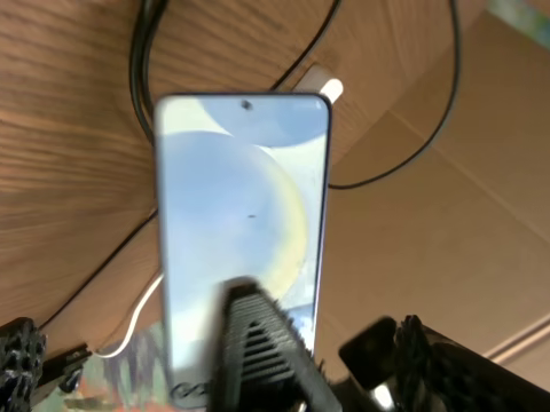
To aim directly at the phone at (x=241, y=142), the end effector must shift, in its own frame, up.
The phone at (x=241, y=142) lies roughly 8 cm from the fingertips.
